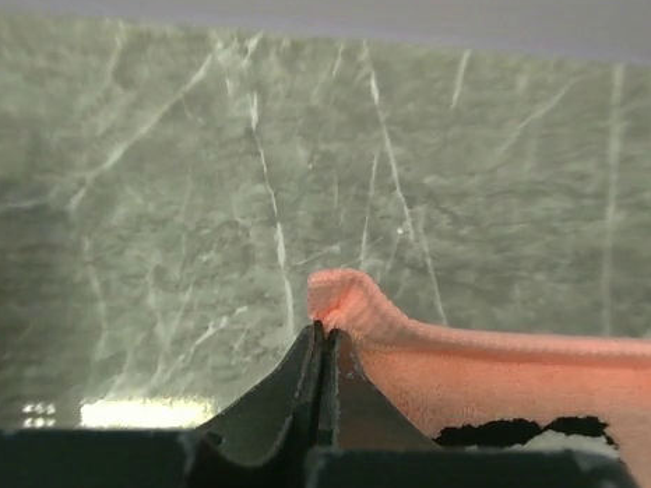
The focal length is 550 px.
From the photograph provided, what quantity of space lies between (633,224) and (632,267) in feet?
0.13

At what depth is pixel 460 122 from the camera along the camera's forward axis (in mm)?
455

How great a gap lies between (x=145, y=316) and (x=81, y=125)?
0.497 ft

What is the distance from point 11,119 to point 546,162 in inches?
16.21

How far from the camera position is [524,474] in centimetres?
3.1

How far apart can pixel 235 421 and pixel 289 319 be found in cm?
29.7

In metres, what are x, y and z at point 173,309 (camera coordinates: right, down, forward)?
(-0.101, 0.044, 0.370)

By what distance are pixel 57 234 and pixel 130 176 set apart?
63 mm

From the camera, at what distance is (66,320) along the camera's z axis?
1.175ft

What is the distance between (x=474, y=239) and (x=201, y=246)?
204 millimetres

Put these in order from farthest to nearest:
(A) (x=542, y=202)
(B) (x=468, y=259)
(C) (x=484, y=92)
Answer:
(C) (x=484, y=92)
(A) (x=542, y=202)
(B) (x=468, y=259)

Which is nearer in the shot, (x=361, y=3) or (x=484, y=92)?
(x=361, y=3)

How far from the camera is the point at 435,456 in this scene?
32mm

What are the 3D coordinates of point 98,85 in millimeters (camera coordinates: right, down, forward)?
(-169, -117, 420)

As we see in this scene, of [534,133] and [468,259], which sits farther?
[534,133]

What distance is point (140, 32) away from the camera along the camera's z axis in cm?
44.1

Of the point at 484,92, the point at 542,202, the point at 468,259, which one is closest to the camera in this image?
the point at 468,259

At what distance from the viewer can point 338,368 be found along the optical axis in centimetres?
11.0

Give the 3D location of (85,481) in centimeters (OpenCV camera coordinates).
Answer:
(-1.4, 1.4, 3.2)

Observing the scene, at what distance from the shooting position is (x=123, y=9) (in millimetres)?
436

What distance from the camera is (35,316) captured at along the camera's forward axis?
357mm

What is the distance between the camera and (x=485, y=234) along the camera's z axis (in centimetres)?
42.2

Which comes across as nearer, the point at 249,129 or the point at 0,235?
the point at 0,235
